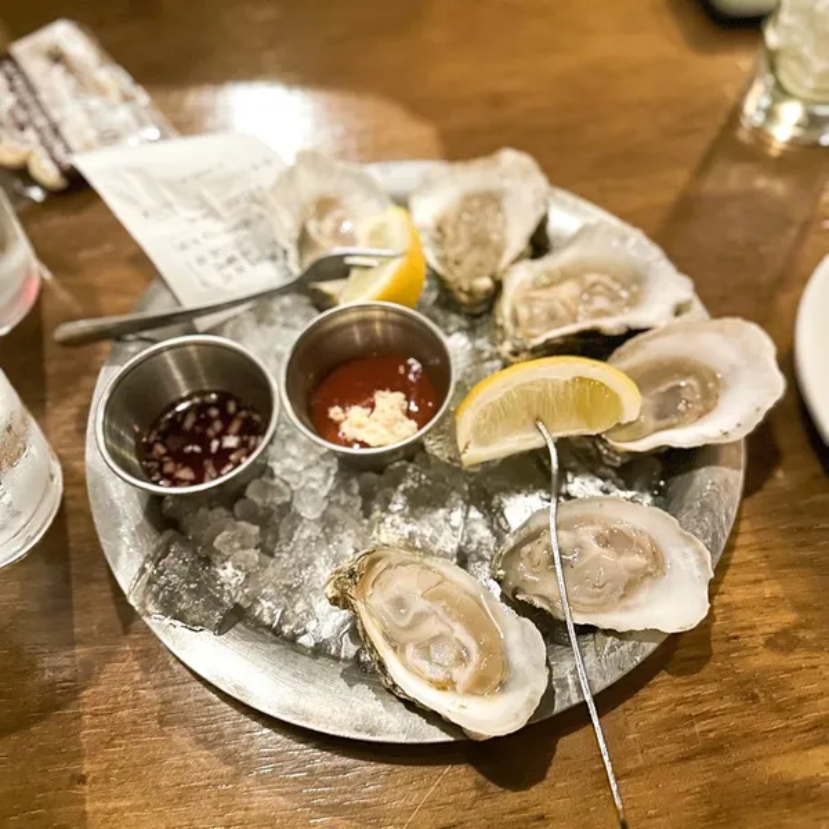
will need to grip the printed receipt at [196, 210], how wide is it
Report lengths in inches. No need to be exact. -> 3 in
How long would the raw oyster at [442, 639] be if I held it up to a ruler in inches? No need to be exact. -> 3 in
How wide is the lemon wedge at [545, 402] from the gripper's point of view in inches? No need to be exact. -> 1 in
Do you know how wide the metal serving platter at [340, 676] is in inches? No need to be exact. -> 8 in
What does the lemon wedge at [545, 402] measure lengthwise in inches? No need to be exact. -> 3 in
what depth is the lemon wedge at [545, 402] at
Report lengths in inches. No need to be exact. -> 18 in
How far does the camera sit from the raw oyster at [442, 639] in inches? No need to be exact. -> 16 in
